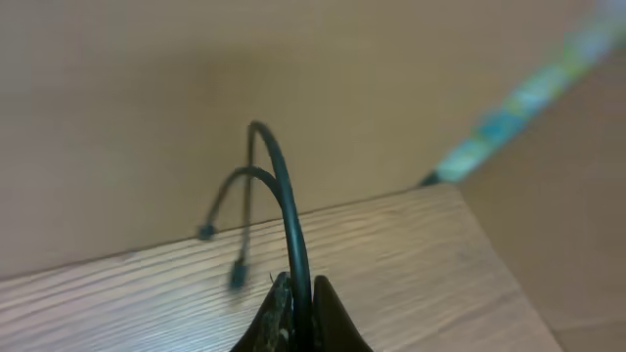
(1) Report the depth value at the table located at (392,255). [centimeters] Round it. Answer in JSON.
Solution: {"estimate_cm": 39}
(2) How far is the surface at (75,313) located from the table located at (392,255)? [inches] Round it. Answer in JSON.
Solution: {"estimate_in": 13}
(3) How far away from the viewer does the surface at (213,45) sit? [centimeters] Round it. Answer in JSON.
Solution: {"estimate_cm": 18}
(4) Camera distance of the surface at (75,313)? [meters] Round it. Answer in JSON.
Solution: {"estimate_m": 0.28}
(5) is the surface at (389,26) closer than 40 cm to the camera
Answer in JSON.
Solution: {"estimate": true}
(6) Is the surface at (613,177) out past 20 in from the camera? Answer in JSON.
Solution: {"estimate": false}
